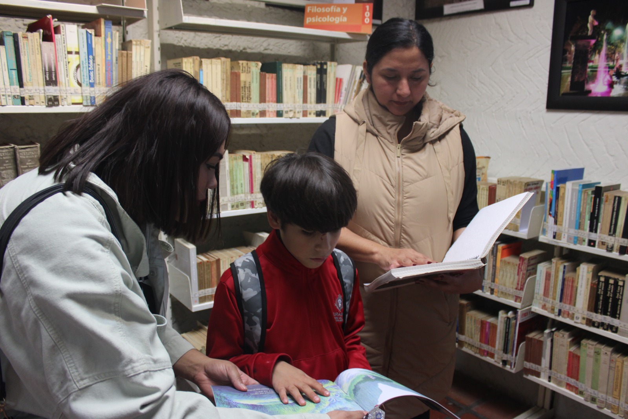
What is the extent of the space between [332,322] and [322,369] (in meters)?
0.12

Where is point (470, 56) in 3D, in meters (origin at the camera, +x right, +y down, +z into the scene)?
(0.96, -0.94, 2.79)

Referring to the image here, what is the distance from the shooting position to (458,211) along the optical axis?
1.57 meters

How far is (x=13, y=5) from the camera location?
1638 mm

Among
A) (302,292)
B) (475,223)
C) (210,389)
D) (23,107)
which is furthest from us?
(23,107)

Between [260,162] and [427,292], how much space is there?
3.84 feet

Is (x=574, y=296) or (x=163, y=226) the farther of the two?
(x=574, y=296)

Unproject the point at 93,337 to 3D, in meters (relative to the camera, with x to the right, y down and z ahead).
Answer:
(-0.29, 0.17, 0.60)

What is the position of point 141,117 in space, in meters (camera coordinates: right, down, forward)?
(-0.29, -0.15, 0.75)

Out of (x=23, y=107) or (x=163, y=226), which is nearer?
(x=163, y=226)

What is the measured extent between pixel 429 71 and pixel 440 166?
32 cm

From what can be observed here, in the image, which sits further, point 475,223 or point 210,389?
point 475,223

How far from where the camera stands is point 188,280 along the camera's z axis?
86.4 inches

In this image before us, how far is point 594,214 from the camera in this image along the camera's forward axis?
2.02 m

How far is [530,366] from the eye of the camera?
2.34m

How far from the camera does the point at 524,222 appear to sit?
231 centimetres

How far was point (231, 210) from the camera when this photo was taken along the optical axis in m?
2.27

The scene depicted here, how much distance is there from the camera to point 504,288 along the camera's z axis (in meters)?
2.40

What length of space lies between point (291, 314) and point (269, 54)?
1.97m

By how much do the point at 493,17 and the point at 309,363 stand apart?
2387 millimetres

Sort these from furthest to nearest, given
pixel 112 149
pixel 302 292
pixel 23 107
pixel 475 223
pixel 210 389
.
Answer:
pixel 23 107 > pixel 475 223 > pixel 302 292 > pixel 210 389 > pixel 112 149

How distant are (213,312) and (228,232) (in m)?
1.58

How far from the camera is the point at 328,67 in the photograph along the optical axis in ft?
8.11
